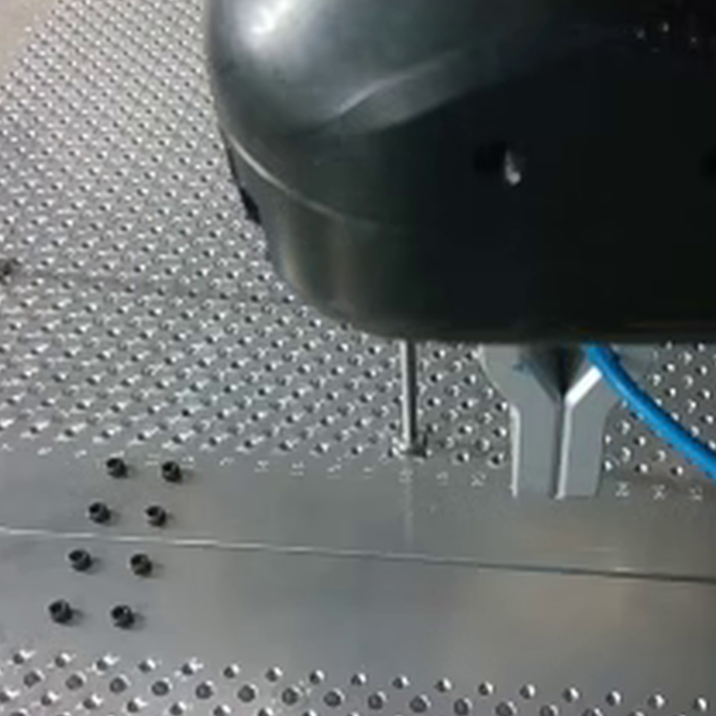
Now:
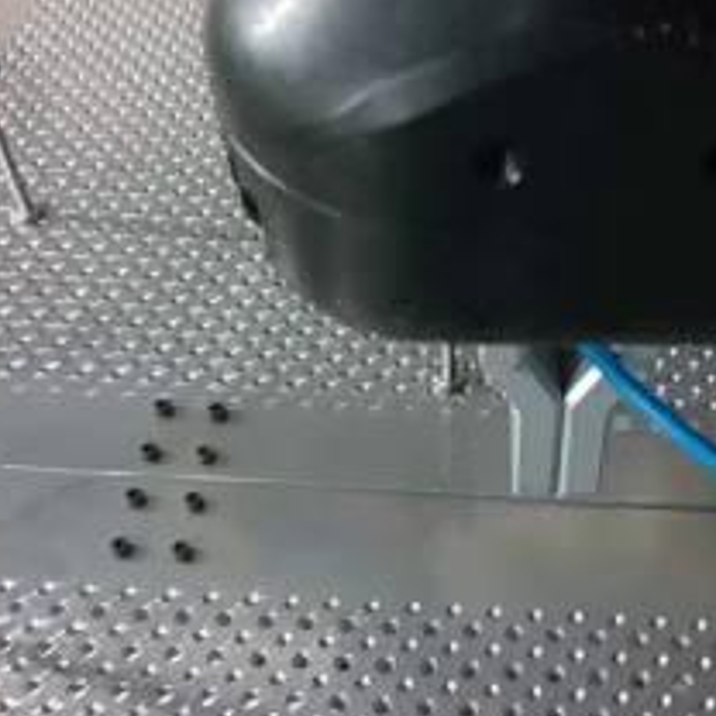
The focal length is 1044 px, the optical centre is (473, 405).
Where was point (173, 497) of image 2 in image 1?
[119, 559]
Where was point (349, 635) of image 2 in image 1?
[291, 707]
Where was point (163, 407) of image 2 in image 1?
[115, 466]
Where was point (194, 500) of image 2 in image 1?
[140, 563]
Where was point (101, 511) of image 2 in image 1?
[44, 573]
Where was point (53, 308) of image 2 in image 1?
[11, 364]
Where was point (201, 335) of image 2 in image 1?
[159, 393]
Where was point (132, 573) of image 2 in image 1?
[70, 638]
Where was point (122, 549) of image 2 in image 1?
[61, 613]
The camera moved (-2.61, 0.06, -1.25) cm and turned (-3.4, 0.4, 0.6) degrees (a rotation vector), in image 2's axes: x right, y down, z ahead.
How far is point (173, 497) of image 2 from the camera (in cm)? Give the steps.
In image 1: (119, 559)
Lens distortion: small
Corrected for the turn = (119, 559) rotated by (3.4, -0.4, -0.6) degrees = (115, 500)
Shift in x = 115 - 173 = -58 px
Pixels from centre = 115 - 473 = -358 px
Depth = (focal length × move right - pixels from centre × move ahead) / shift = (1044 × (-2.61) - (-358) × (-1.25)) / (-58) = (-2724.84 - 447.5) / (-58) = -3172.34 / (-58) = 54.7 cm
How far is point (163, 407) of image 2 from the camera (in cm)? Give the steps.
In image 1: (115, 466)
Lens distortion: small
Corrected for the turn = (115, 466) rotated by (3.4, -0.4, -0.6) degrees = (108, 408)
Shift in x = 108 - 163 = -55 px
Pixels from centre = 108 - 473 = -365 px
Depth = (focal length × move right - pixels from centre × move ahead) / shift = (1044 × (-2.61) - (-365) × (-1.25)) / (-55) = (-2724.84 - 456.25) / (-55) = -3181.09 / (-55) = 57.8 cm
